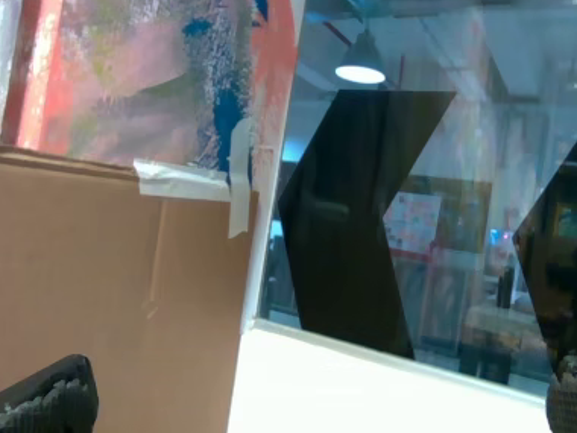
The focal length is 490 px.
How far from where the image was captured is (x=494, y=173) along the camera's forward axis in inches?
27.63

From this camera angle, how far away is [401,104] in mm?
783

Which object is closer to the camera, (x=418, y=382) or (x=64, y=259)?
(x=64, y=259)

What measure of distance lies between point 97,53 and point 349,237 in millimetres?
461

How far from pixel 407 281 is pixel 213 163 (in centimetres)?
35.3

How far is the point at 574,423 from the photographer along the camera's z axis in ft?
0.274

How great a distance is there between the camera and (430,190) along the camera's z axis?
0.751 m

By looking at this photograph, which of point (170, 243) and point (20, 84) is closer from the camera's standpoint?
point (20, 84)

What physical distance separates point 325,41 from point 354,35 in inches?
2.22

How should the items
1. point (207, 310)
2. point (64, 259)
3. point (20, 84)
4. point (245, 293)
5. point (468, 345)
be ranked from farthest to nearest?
1. point (245, 293)
2. point (207, 310)
3. point (468, 345)
4. point (64, 259)
5. point (20, 84)

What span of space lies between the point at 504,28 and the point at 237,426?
0.792 meters

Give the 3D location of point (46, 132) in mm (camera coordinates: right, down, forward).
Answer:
(-260, -90, 546)

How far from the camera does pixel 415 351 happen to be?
754 mm

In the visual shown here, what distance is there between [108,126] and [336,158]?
1.251 ft

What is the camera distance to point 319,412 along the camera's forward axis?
811mm

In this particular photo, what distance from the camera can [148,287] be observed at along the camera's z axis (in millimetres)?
683

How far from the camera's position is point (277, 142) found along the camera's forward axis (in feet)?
2.934

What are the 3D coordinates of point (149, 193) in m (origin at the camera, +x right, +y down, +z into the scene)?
(-0.182, -0.030, 0.664)

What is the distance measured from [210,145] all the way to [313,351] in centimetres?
37.6

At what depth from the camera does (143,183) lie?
654mm

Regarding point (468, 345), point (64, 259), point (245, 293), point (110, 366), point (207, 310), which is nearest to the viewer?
point (64, 259)

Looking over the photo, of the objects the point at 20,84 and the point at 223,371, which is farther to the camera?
the point at 223,371

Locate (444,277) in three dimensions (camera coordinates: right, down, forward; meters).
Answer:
(0.236, 0.092, 0.735)
